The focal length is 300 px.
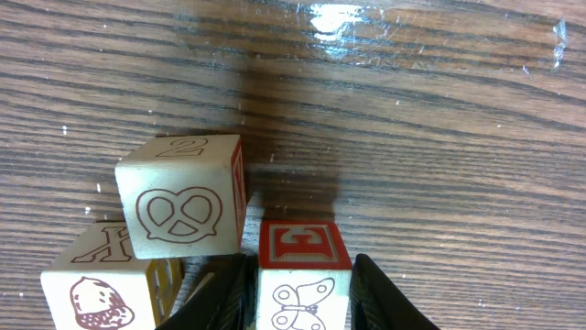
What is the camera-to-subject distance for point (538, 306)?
0.142 meters

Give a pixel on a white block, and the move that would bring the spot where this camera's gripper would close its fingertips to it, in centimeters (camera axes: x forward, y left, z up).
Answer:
[197,237], offset (-1.1, 2.6, 1.3)

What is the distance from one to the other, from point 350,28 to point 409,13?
2.0cm

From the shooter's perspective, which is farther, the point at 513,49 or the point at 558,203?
the point at 558,203

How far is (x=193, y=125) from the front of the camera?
10.3cm

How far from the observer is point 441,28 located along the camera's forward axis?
98 millimetres

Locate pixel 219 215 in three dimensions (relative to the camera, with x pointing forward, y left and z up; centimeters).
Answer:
(8.2, 2.1, -1.4)

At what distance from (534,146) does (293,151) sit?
0.307 feet

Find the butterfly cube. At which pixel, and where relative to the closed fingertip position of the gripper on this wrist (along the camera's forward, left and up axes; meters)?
(304, 280), offset (-0.009, -0.004, 0.001)

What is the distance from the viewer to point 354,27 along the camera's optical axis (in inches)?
3.79

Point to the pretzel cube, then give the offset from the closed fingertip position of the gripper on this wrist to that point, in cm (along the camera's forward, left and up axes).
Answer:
(180, 209), offset (-1.5, 3.0, 2.2)

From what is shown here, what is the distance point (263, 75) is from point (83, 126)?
6.4 centimetres

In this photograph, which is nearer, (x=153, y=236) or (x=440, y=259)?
(x=153, y=236)

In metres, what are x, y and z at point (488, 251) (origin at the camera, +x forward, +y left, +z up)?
(0.129, -0.085, -0.038)

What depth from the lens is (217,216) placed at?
0.082m

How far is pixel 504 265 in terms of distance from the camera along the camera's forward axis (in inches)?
5.22

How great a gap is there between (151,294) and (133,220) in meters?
0.027

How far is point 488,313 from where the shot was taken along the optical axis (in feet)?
0.464

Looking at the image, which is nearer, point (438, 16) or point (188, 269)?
point (438, 16)

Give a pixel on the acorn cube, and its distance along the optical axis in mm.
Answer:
(99, 295), 89 mm

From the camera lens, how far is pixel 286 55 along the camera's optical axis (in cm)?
9.8
